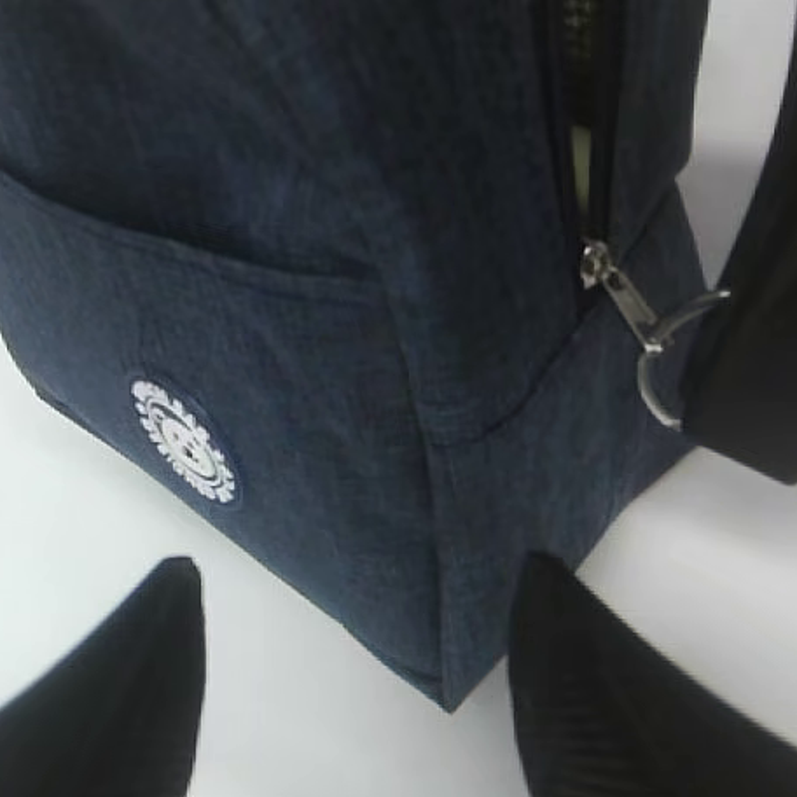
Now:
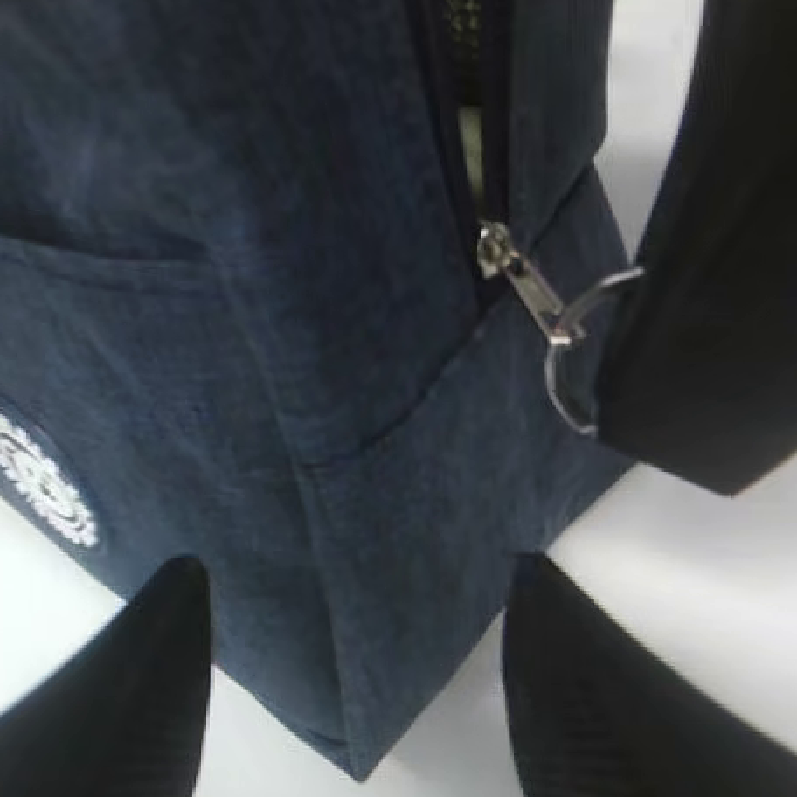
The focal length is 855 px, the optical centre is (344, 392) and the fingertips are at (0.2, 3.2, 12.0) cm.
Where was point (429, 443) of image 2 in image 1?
[535, 429]
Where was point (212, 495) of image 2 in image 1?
[351, 466]
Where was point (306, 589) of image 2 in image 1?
[421, 548]
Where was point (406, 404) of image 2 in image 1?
[520, 398]
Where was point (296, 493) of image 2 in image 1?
[425, 468]
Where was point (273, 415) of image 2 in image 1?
[412, 403]
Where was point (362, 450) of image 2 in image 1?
[484, 435]
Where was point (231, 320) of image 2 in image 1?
[390, 327]
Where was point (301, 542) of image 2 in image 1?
[424, 509]
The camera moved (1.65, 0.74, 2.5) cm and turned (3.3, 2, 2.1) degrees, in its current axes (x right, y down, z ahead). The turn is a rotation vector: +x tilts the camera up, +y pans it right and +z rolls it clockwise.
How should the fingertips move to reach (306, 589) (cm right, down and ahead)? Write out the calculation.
Same point in image 1: (421, 548)
Lens distortion: small
Without the rotation = (421, 548) rotated by (-3.3, -2, -2.1) degrees = (398, 597)
Disparity in x = 398 - 306 = 92 px
Pixels from centre = 398 - 344 = 54 px
Depth = (focal length * move right - pixels from centre * move ahead) / disparity = (855 * 1.65 - 54 * 2.5) / 92 = (1410.75 - 135) / 92 = 1275.75 / 92 = 13.9 cm
Right of the camera = (x - centre x) * depth / focal length = (306 - 344) * 13.9 / 855 = -0.6 cm
Down from the camera = (y - centre y) * depth / focal length = (589 - 392) * 13.9 / 855 = 3.2 cm
Offset = (right, down, depth) - fingertips = (-0.6, 3.2, 13.9) - (0.2, 3.2, 12.0) = (-0.8, 0.0, 1.9) cm
Between the fingers? no
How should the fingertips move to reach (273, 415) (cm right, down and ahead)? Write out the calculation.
Same point in image 1: (412, 403)
Lens distortion: small
Without the rotation = (412, 403) rotated by (-3.3, -2, -2.1) degrees = (383, 450)
Disparity in x = 383 - 273 = 110 px
Pixels from centre = 383 - 344 = 39 px
Depth = (focal length * move right - pixels from centre * move ahead) / disparity = (855 * 1.65 - 39 * 2.5) / 110 = (1410.75 - 97.5) / 110 = 1313.25 / 110 = 11.9 cm
Right of the camera = (x - centre x) * depth / focal length = (273 - 344) * 11.9 / 855 = -1.0 cm
Down from the camera = (y - centre y) * depth / focal length = (415 - 392) * 11.9 / 855 = 0.3 cm
Offset = (right, down, depth) - fingertips = (-1.0, 0.3, 11.9) - (0.2, 3.2, 12.0) = (-1.2, -2.9, -0.1) cm
Between the fingers? no
